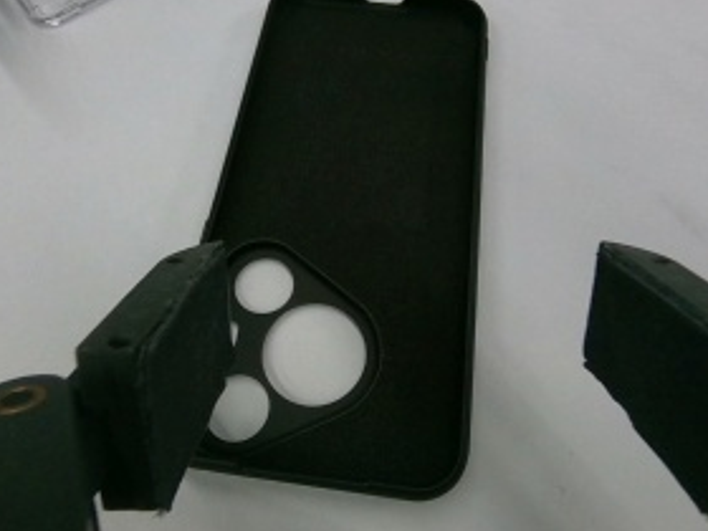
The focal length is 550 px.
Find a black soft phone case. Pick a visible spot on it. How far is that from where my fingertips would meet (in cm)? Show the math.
Where the fingertips would meet: at (404, 274), depth ≈ 11.2 cm
Black soft phone case: at (347, 195), depth ≈ 17.5 cm
Forward = object depth − fingertip depth = 17.5 − 11.2 = 6.3 cm
Right of the fingertips ≈ -1.3 cm
Down from the fingertips ≈ -2.1 cm
Distance = √(forward² + right² + down²) = √(6.3² + (-1.3)² + (-2.1)²) = 6.8 cm
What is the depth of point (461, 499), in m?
0.141
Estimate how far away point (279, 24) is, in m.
0.204
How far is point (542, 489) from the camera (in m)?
0.142
